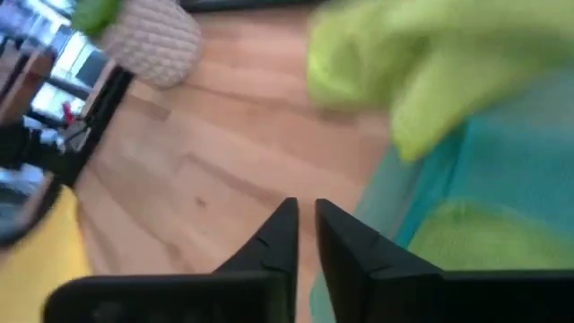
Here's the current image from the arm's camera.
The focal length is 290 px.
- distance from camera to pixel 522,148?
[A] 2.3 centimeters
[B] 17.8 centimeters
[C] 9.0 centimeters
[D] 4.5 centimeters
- [B]
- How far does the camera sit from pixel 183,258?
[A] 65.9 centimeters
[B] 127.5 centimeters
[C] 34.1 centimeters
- [C]
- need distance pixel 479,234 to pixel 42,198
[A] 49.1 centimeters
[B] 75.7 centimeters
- [B]
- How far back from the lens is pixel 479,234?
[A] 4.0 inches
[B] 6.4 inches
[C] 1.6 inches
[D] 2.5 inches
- [B]
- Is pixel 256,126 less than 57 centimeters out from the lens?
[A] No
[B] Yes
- [B]
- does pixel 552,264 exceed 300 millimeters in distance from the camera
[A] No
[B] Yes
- [A]
